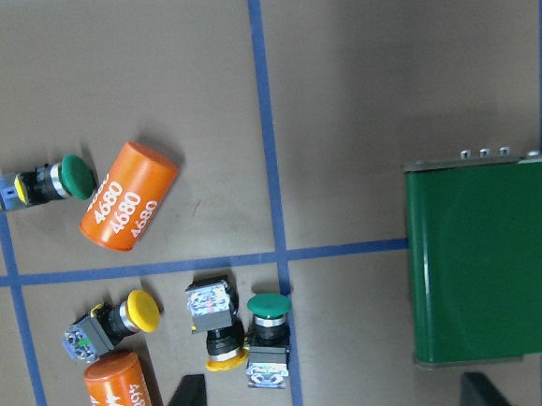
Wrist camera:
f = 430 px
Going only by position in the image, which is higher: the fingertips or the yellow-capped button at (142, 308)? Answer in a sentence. The yellow-capped button at (142, 308) is higher in the image.
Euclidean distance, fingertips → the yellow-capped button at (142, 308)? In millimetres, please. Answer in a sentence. I estimate 259 mm.
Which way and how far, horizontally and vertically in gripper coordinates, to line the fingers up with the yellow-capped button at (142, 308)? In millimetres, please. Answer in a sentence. Go 149 mm to the left and 36 mm down.
